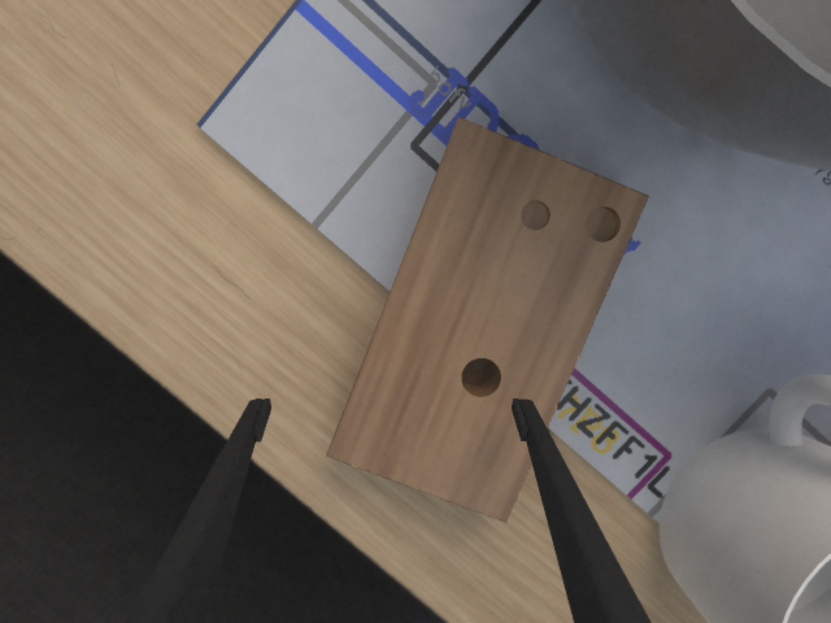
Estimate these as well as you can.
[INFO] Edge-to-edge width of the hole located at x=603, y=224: 1.2 cm
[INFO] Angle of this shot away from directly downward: 7°
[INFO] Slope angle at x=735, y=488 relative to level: 89°
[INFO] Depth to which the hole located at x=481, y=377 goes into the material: 1.6 cm
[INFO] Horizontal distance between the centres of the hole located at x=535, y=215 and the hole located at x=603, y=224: 2.4 cm
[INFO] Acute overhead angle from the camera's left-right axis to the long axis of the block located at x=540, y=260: 68°
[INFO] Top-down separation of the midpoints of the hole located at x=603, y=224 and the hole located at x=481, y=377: 6.8 cm
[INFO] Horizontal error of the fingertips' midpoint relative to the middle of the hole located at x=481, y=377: 3.1 cm
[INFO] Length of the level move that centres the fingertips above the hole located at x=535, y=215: 7.8 cm
